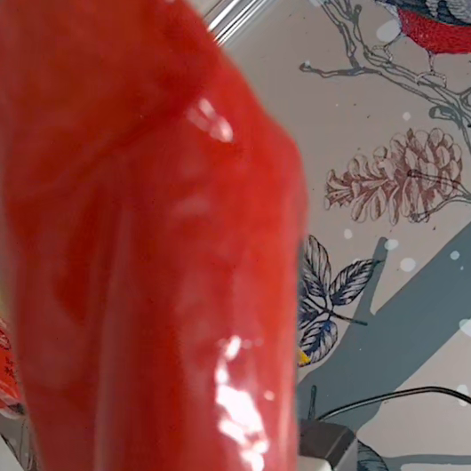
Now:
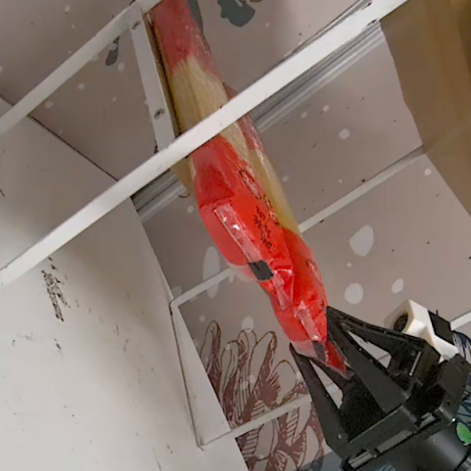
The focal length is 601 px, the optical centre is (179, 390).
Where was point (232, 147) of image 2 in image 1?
out of view
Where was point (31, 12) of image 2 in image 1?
out of view
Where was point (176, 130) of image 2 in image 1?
out of view
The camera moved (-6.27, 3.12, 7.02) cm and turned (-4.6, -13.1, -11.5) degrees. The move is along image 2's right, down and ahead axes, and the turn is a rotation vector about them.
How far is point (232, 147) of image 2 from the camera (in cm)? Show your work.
Same point in image 1: out of view, so can't triangulate
Estimated depth ~ 37.6 cm
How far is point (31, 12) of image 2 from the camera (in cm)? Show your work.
Same point in image 1: out of view, so can't triangulate
Estimated depth ~ 57.1 cm
